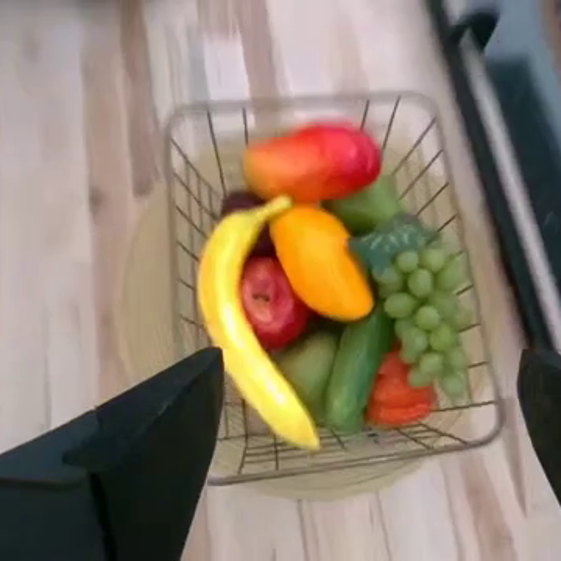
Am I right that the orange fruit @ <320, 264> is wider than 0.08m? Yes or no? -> no
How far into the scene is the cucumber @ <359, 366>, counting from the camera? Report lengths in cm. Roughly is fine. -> 37cm
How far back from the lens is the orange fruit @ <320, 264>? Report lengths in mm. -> 361mm
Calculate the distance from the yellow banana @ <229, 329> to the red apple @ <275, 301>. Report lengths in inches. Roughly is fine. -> 2in
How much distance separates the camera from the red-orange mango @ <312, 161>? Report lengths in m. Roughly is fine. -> 0.39m
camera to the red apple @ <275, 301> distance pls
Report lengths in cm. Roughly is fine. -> 39cm
